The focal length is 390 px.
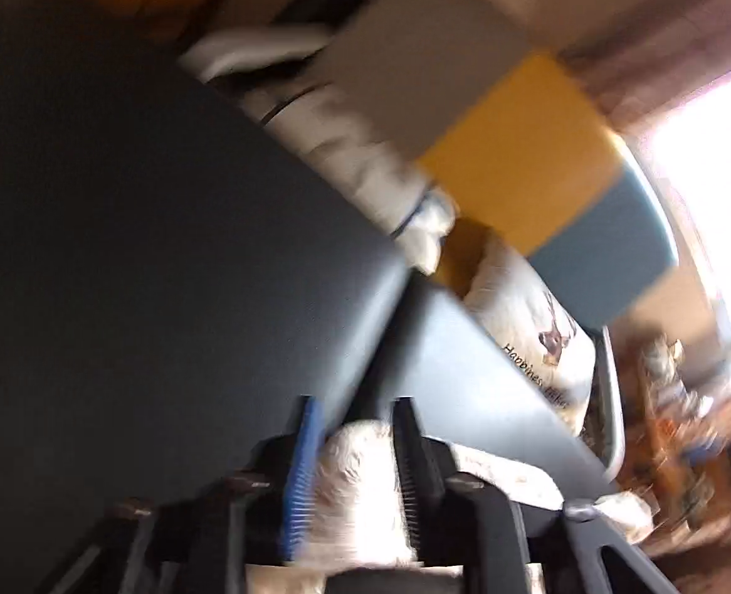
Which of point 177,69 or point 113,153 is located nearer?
point 113,153

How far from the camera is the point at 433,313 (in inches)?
18.19

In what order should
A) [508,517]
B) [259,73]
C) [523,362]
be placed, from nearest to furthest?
1. [508,517]
2. [259,73]
3. [523,362]

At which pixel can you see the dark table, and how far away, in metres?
[73, 241], 0.235 metres

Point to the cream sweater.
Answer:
(360, 485)

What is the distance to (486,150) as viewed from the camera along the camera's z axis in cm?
77.9

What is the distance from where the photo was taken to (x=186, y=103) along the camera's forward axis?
38.0cm

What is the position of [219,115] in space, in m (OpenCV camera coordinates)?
(-0.174, -0.219, 0.408)

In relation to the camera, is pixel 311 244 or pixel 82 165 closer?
pixel 82 165

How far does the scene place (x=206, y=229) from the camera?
33.1cm

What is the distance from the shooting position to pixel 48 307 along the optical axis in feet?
0.672

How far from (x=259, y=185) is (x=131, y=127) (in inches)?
6.18

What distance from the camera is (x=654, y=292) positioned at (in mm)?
1134

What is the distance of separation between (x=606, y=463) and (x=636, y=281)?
0.526 m

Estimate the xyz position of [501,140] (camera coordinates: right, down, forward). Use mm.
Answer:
(298, -341, 761)

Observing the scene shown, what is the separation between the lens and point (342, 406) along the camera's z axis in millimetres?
342

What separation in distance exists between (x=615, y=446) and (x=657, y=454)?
0.621 m

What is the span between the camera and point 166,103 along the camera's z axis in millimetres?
361

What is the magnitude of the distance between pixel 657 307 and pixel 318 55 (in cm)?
138.6
